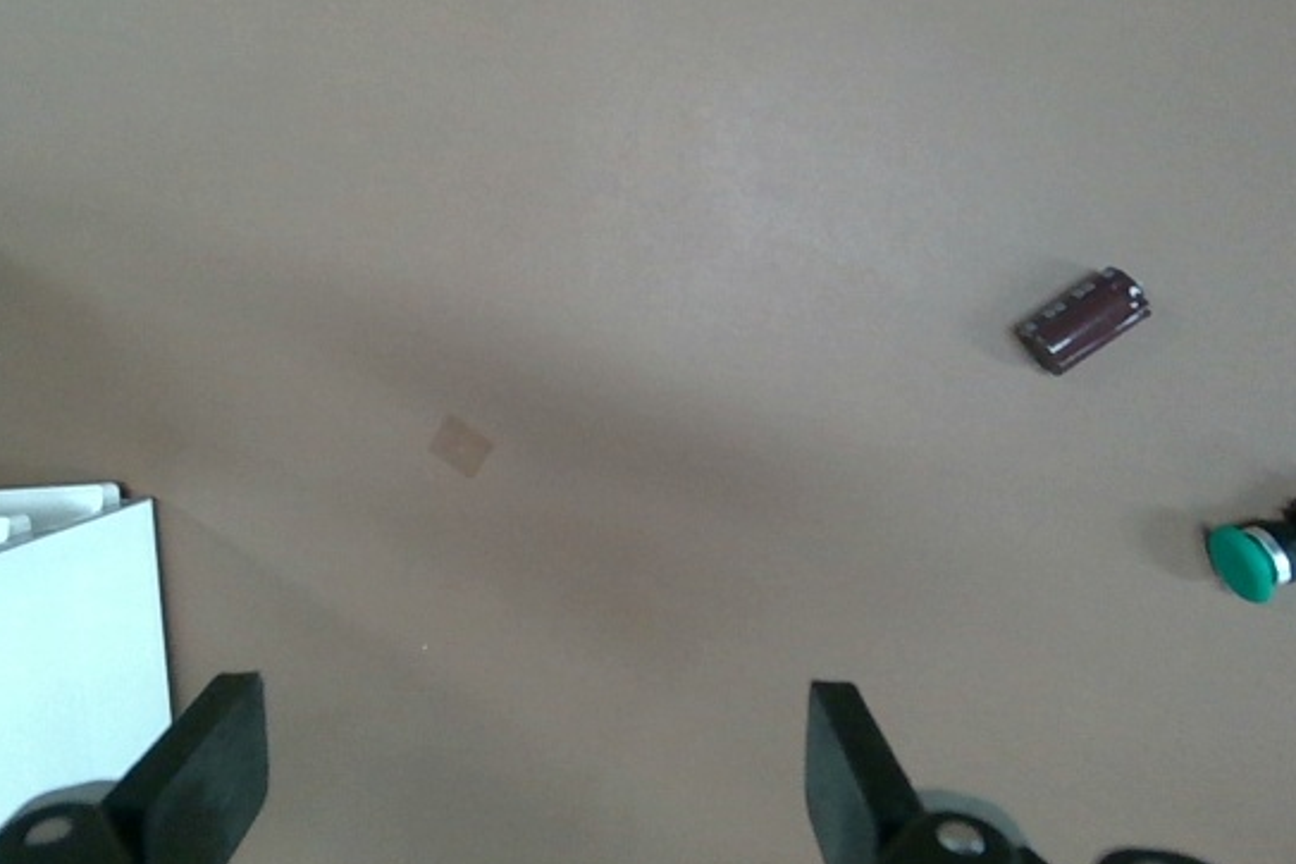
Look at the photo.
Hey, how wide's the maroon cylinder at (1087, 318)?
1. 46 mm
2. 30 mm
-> 2.
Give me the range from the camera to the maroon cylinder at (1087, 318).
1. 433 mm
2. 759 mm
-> 1.
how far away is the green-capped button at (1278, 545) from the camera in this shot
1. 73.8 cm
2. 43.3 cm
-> 2.
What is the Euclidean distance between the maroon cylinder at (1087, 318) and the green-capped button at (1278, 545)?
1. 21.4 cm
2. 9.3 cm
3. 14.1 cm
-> 3.
